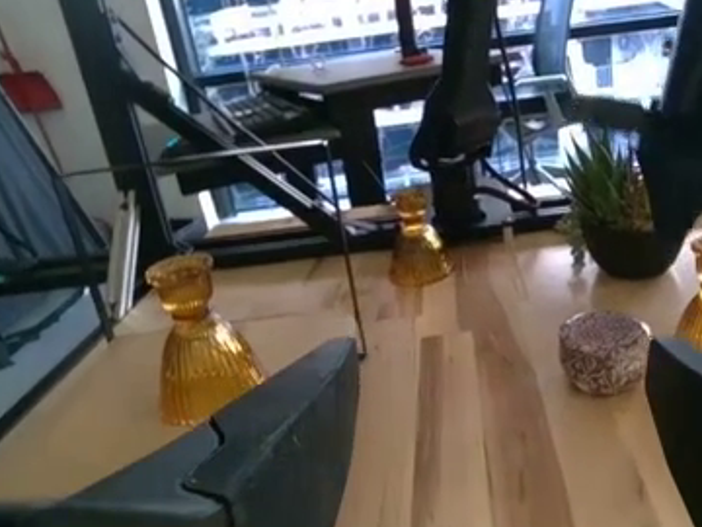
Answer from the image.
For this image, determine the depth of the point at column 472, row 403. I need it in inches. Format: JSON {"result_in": 17.4}
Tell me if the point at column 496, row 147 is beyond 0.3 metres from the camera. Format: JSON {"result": true}
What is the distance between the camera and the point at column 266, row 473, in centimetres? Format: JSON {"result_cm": 6.7}
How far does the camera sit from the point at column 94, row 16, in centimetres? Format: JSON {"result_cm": 69.1}
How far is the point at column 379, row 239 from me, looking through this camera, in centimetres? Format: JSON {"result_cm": 76.2}
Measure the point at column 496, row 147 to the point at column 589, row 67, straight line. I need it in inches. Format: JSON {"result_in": 119.1}
